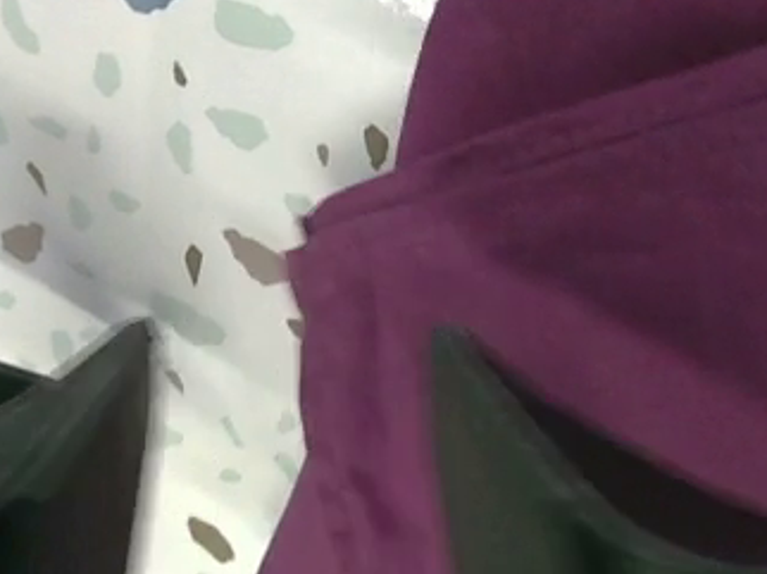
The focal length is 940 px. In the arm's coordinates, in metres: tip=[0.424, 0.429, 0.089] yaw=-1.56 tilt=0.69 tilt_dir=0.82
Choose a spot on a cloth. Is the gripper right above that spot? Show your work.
Cloth: at (715, 177)
Going straight down, the gripper lands at: (407, 239)
Offset right in the picture ≈ 0.052 m
Offset up in the picture ≈ 0.022 m
Picture right, in the arm's axes = (cos(yaw), sin(yaw)) = (cos(-1.56), sin(-1.56)) = (0.011, -1.000)
Picture up, in the arm's axes = (-sin(yaw), cos(yaw)) = (1.000, 0.011)
Move = offset right × picture right + offset up × picture up = 0.052 × (0.011, -1.000) + 0.022 × (1.000, 0.011) = (0.023, -0.052) m
New position = tip + move = (0.424, 0.429) + (0.023, -0.052) = (0.447, 0.377) m
Distance to move = √(0.023² + (-0.052)²) = 0.057 m
Lined up (within 0.02 m)? 0.057 ≥ 0.02, so no
